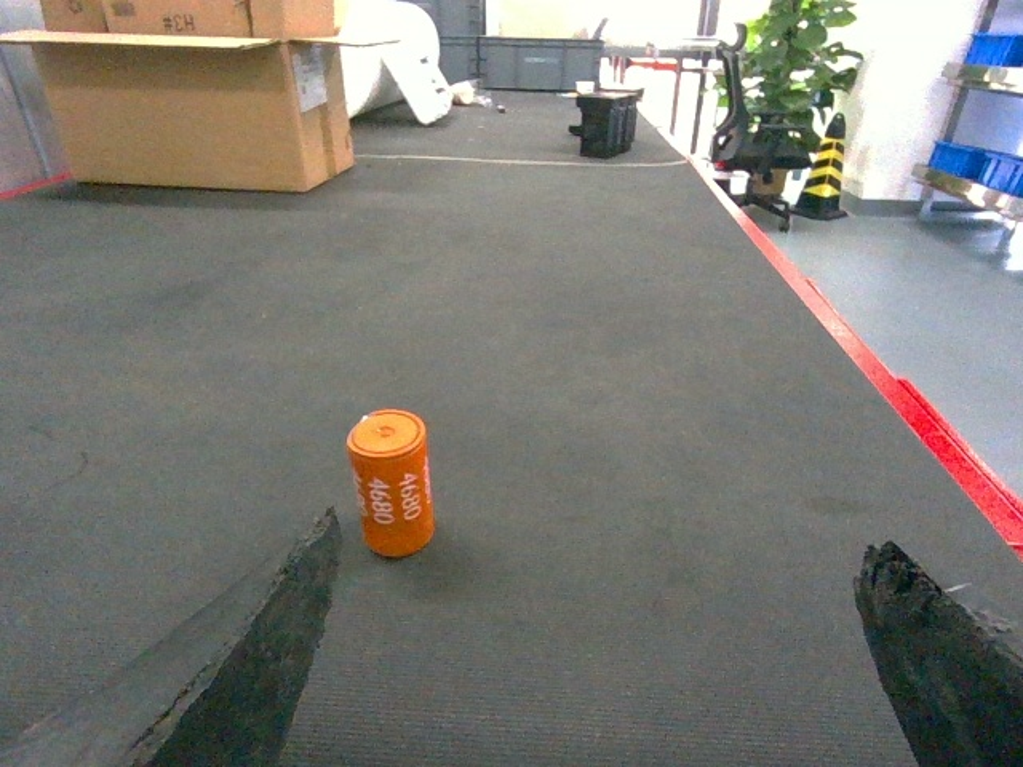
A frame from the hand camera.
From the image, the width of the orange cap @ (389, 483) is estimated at 4.2 centimeters.
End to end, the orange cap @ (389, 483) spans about 9.2 centimeters.
